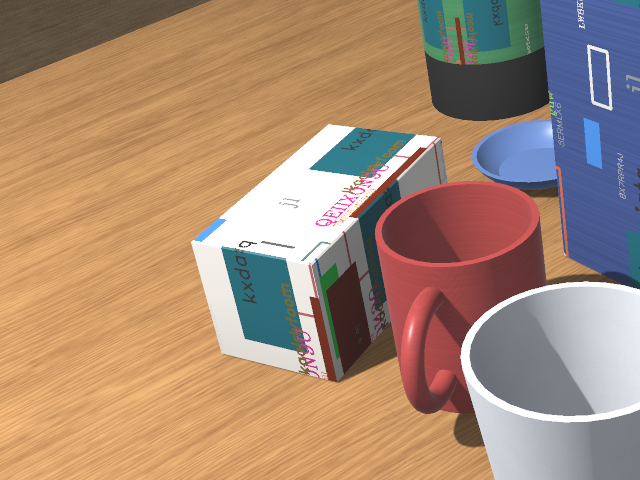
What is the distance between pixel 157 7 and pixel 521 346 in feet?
9.597

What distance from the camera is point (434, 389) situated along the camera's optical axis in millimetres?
533

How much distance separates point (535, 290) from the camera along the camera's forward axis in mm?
439

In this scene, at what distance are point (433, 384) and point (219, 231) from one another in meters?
0.133

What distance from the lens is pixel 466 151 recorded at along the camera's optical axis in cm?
76.9

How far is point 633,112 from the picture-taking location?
55.5 cm

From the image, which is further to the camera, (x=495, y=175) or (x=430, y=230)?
(x=495, y=175)

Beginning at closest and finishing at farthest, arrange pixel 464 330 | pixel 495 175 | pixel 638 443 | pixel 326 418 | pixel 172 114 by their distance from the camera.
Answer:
pixel 638 443 → pixel 464 330 → pixel 326 418 → pixel 495 175 → pixel 172 114

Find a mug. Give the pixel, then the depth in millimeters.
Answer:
(453, 287), 519 millimeters

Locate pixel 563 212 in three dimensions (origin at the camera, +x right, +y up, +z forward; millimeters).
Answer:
(125, 14, 632)

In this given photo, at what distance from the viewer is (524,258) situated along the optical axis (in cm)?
52.4

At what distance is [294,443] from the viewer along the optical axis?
55.8cm

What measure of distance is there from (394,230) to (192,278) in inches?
6.73

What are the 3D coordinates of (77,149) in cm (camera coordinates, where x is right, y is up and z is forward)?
(-17.3, 6.5, 87.9)

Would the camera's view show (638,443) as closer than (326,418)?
Yes

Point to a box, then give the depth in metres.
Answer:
(312,250), 0.566 metres

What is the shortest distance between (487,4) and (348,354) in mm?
273

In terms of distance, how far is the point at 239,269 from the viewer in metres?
0.585

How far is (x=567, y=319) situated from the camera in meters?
0.442
